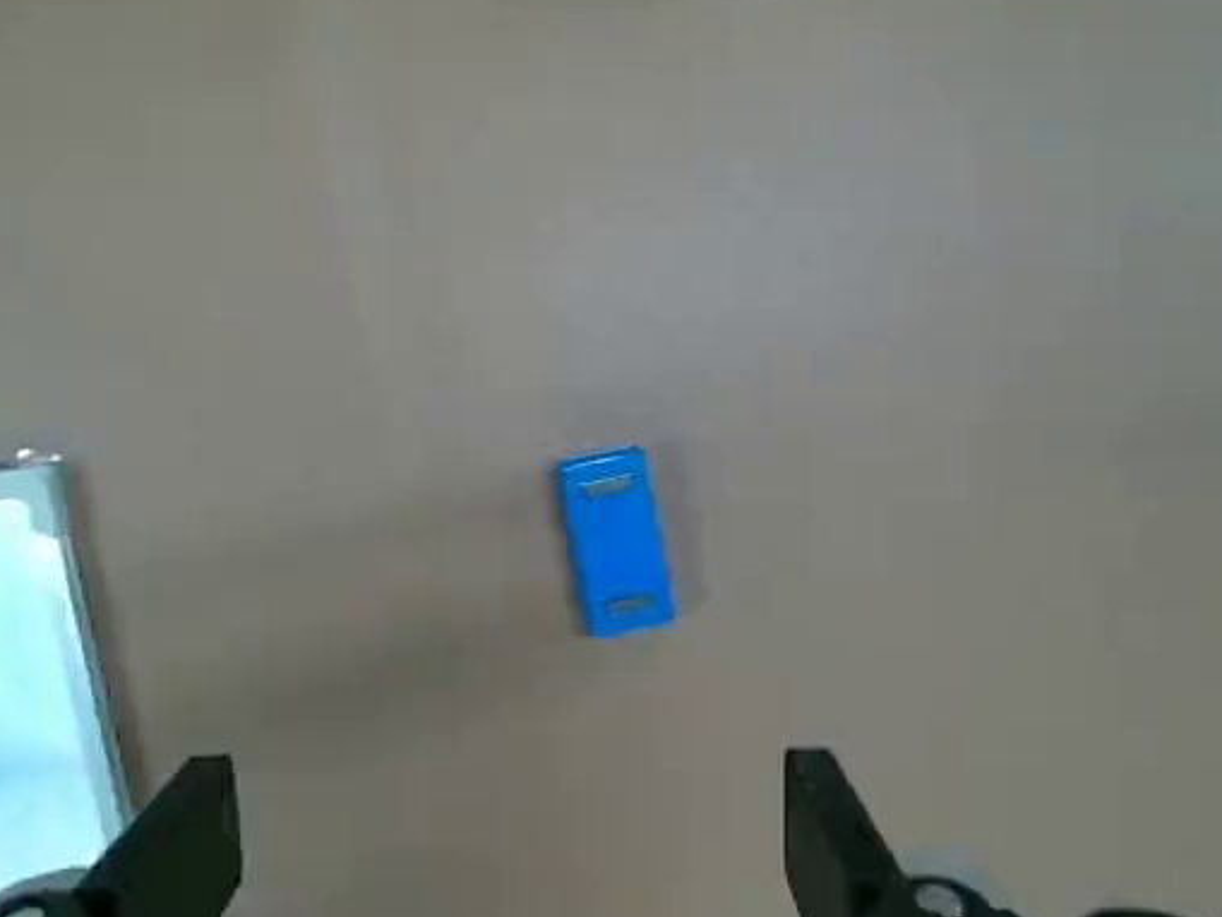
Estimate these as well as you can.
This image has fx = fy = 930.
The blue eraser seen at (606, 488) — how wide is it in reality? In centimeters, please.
5.4 centimeters
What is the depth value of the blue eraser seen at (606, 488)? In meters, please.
0.548 meters
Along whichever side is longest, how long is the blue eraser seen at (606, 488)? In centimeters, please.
10.6 centimeters
